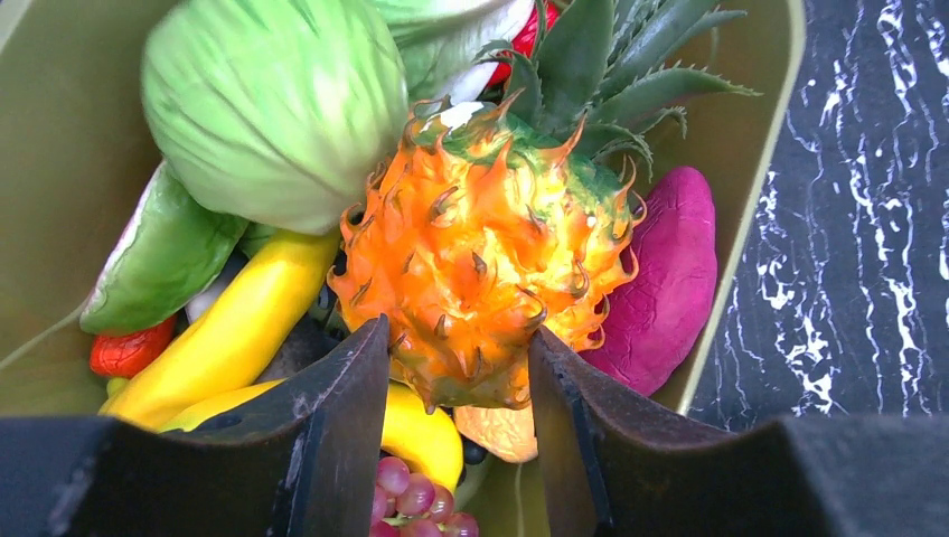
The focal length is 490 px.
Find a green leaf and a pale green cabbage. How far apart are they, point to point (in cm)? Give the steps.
Green leaf: at (574, 47), depth ≈ 14.1 cm
Pale green cabbage: at (274, 95), depth ≈ 15.3 cm
Offset in the image plane ≈ 9.3 cm
Depth offset = 15.3 − 14.1 = 1.2 cm
Straight-line distance = √(offset in the image plane² + depth offset²) = √(9.3² + 1.2²) = 9.4 cm
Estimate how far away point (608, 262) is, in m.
0.15
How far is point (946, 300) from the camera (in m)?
0.43
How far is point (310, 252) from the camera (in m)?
0.22
